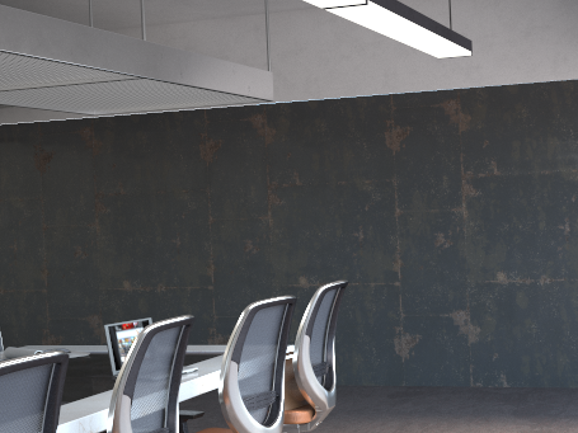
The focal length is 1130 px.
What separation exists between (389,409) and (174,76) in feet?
11.9

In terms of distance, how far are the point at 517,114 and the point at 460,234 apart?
112 cm

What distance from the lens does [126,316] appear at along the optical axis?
1080 centimetres

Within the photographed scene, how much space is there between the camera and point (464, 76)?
31.1ft

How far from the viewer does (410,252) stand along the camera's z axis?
9704 millimetres

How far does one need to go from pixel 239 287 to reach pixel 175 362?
5.57 metres

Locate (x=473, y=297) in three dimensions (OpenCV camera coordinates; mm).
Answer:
(1565, 691, 9503)

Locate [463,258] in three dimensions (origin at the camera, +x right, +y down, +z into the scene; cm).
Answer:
(148, 36, 953)

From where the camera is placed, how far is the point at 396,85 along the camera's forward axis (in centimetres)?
972

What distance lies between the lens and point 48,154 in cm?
1109

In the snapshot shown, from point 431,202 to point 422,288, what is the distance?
2.46ft

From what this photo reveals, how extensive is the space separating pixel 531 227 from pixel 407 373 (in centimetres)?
167

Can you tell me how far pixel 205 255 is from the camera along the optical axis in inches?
412

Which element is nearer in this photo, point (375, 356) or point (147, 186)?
point (375, 356)

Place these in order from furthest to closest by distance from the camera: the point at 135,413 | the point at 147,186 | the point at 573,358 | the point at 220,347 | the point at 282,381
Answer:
1. the point at 147,186
2. the point at 573,358
3. the point at 220,347
4. the point at 282,381
5. the point at 135,413

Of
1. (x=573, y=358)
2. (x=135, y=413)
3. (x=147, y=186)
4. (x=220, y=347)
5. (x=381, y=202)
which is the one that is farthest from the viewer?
(x=147, y=186)

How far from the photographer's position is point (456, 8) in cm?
950

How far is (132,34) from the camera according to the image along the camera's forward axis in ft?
35.1

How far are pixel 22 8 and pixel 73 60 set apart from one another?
4509mm

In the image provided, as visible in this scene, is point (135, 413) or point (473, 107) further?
point (473, 107)

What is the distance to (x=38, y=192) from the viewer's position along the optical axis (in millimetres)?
11141

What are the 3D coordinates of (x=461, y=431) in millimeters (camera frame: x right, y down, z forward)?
(1188, 1475, 7701)

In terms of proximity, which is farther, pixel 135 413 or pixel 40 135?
pixel 40 135
